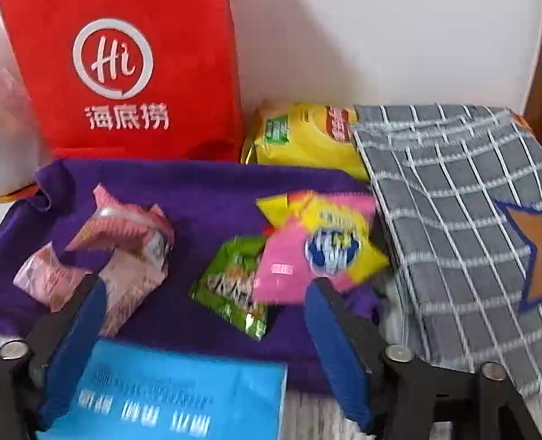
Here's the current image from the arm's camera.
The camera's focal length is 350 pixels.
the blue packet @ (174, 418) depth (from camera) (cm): 17
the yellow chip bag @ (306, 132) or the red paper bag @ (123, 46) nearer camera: red paper bag
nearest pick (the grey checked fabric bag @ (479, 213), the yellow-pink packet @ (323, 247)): yellow-pink packet
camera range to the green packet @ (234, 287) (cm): 26
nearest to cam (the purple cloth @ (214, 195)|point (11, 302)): point (11, 302)
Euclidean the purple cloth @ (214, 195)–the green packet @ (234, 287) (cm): 13
